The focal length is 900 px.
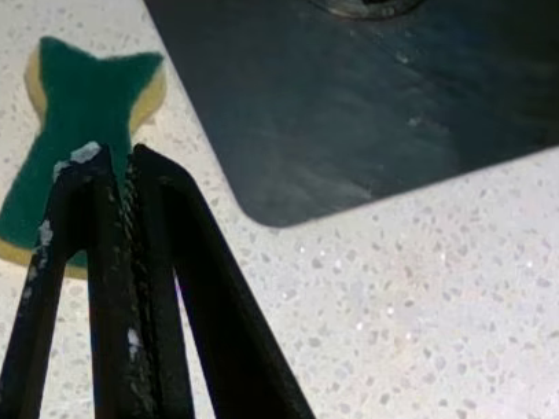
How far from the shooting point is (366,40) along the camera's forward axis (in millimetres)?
709

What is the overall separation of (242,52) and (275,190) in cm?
11.8

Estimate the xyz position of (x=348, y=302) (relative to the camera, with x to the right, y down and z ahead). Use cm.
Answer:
(2.3, 3.4, 34.4)

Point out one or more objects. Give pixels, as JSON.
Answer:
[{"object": "sponge", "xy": [98, 92]}]

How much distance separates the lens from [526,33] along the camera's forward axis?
0.739 metres

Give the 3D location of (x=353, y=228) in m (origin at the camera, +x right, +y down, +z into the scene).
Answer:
(0.026, 0.007, 0.361)

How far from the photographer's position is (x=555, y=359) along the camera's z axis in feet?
1.155

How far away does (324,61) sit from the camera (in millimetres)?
693

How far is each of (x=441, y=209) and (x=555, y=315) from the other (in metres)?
0.055

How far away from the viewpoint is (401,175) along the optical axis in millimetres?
658

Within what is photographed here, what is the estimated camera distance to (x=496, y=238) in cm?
37.2

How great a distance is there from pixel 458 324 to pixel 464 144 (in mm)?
346

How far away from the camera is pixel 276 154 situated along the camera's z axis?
644 mm

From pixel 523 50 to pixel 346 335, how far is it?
452mm

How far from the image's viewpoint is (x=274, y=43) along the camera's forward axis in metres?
0.691
